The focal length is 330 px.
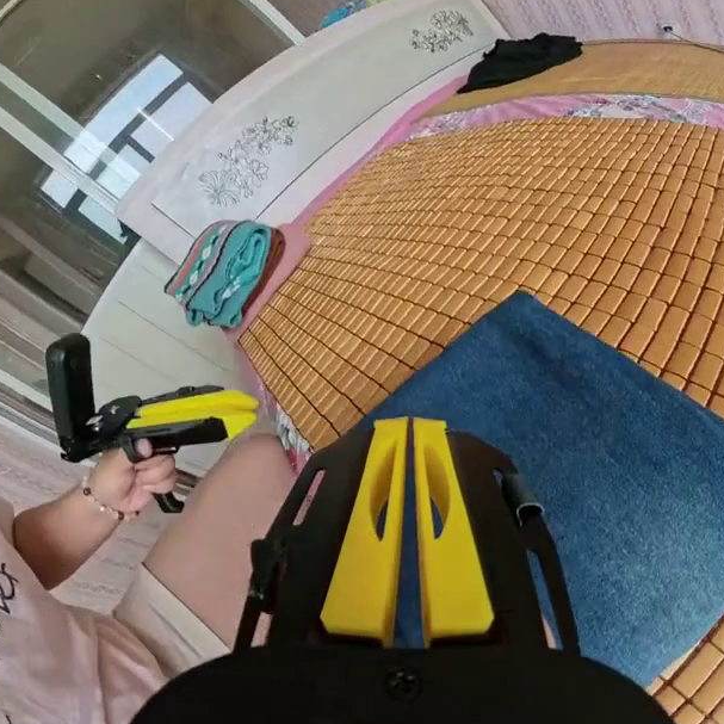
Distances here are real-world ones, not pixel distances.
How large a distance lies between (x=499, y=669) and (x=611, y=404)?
22.3cm

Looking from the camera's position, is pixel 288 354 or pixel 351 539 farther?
pixel 288 354

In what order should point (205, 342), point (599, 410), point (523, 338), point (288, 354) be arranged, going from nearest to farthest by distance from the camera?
1. point (599, 410)
2. point (523, 338)
3. point (288, 354)
4. point (205, 342)

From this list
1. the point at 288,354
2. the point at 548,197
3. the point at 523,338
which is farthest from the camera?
the point at 288,354

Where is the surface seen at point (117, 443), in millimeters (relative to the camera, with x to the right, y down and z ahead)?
(-241, 67, 276)

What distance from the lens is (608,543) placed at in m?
0.147

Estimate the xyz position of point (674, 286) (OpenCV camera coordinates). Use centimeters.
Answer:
(27.1, -8.2, 21.4)

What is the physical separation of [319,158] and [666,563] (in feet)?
4.395

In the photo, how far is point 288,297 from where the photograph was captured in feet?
2.396

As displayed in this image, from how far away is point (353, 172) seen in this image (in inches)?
42.43

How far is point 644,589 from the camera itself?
0.387 feet

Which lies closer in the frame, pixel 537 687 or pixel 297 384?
pixel 537 687

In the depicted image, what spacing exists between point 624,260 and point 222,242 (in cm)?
77.7

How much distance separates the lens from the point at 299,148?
106.7 centimetres

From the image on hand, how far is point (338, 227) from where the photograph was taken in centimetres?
80.2

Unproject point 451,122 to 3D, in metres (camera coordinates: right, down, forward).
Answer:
(0.236, -0.726, 0.854)

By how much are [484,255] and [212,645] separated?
573 mm

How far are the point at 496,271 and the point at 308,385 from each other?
28.9cm

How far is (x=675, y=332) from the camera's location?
0.644ft

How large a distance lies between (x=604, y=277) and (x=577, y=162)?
265mm

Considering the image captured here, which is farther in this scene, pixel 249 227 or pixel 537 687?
pixel 249 227

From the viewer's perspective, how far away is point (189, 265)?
2.692 ft

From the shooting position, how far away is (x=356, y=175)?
1.035 m
